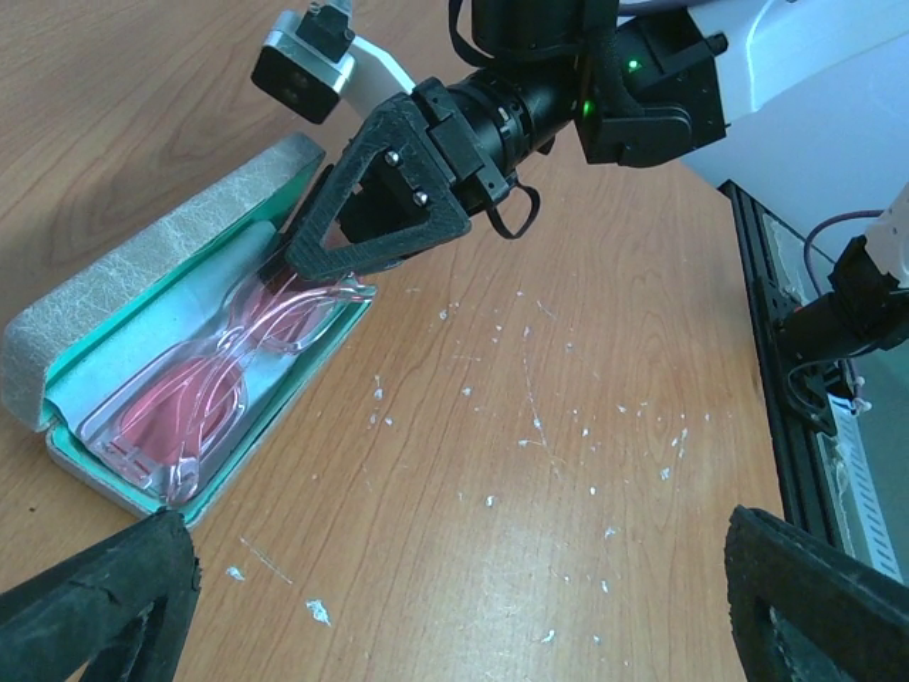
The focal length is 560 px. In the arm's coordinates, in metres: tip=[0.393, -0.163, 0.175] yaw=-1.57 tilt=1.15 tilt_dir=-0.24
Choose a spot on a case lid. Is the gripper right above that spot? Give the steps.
Case lid: pixel (39, 340)
Going straight down, the gripper lands at: (253, 666)
Gap right in the image ~ -0.096 m
Gap up in the image ~ 0.071 m
Image right, in the arm's axes = (cos(yaw), sin(yaw)) = (cos(-1.57), sin(-1.57)) = (0.001, -1.000)
Image up, in the arm's axes = (-sin(yaw), cos(yaw)) = (1.000, 0.001)
Move = gap right * image right + gap up * image up = -0.096 * (0.001, -1.000) + 0.071 * (1.000, 0.001) = (0.071, 0.096) m
New position = tip + move = (0.393, -0.163) + (0.071, 0.096) = (0.464, -0.067) m
Length of the move = sqrt(0.071**2 + 0.096**2) = 0.119 m
Lined up (within 0.02 m)? 0.119 >= 0.02, so no
